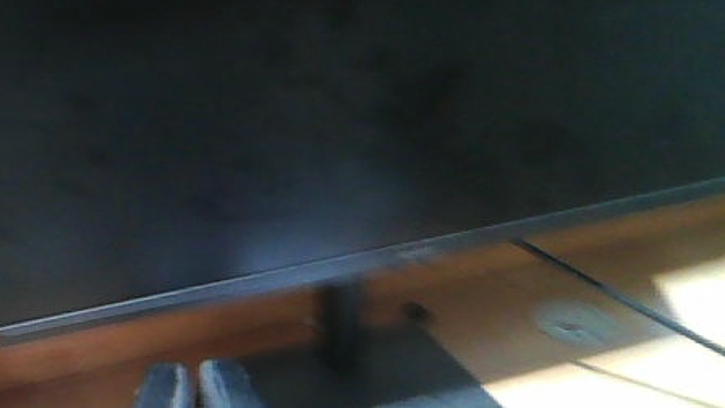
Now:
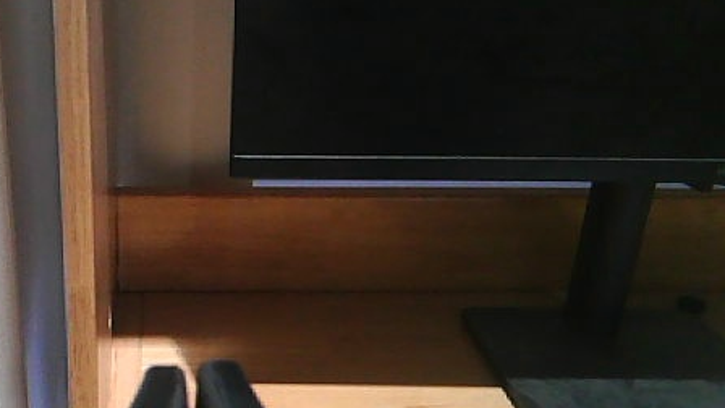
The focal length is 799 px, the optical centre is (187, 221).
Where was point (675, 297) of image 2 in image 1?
[402, 304]
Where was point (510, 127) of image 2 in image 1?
[229, 254]
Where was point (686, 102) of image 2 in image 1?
[365, 207]
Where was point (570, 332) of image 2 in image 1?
[320, 368]
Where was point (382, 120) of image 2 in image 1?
[119, 272]
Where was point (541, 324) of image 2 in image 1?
[297, 364]
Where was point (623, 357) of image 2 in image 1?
[363, 384]
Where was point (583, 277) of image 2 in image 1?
[323, 320]
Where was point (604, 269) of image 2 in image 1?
[337, 313]
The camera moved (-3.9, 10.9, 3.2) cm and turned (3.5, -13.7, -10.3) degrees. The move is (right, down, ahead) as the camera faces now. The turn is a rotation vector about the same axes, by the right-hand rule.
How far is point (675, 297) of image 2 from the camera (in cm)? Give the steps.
Same point in image 1: (402, 304)
Lens distortion: small
Without the rotation = (402, 304) rotated by (-3.5, 13.7, 10.3) degrees = (602, 424)
Parallax in y = 424 - 297 = 127 px
Pixels from centre = 424 - 221 = 203 px
Depth = (focal length * move down - pixels from centre * move ahead) / parallax = (799 * 10.9 - 203 * 3.2) / 127 = (8709.1 - 649.6) / 127 = 8059.5 / 127 = 63.5 cm
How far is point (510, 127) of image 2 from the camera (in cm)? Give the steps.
Same point in image 1: (229, 254)
Lens distortion: small
Without the rotation = (229, 254) rotated by (-3.5, 13.7, 10.3) degrees = (415, 331)
Parallax in y = 331 - 127 = 204 px
Pixels from centre = 331 - 221 = 110 px
Depth = (focal length * move down - pixels from centre * move ahead) / parallax = (799 * 10.9 - 110 * 3.2) / 204 = (8709.1 - 352) / 204 = 8357.1 / 204 = 41.0 cm
